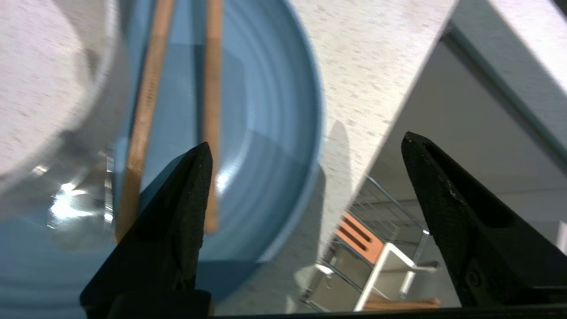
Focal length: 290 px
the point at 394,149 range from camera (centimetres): 59.7
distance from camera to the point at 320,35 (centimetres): 19.2
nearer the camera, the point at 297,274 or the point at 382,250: point at 297,274
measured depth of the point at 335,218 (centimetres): 16.8
